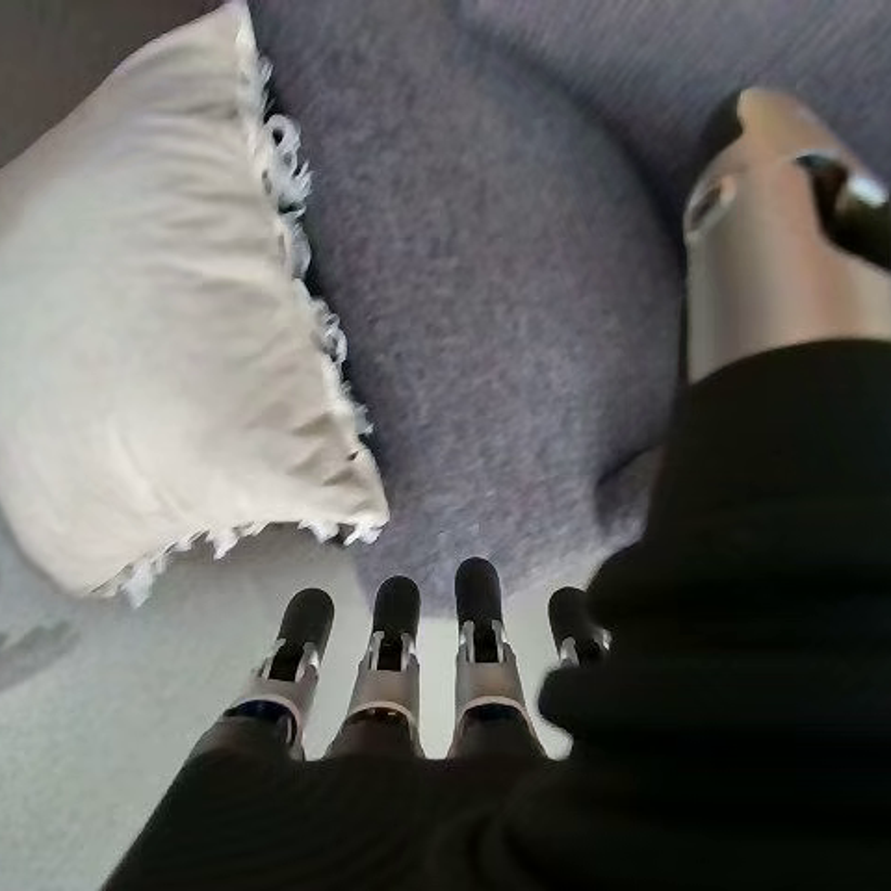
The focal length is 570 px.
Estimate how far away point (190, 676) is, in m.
0.619
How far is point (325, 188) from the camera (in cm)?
45.5
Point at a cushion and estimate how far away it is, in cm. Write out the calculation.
Location: (145, 357)
Opposite edges: (85, 103), (195, 537)
Apparent size = sqrt((195 - 85)**2 + (537 - 103)**2) = 448 px
Physical size ~ 34.1 cm
Distance from the camera = focal length * physical size / apparent size = 570 * 34.1 / 448 = 43.4 cm
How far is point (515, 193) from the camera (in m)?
0.547
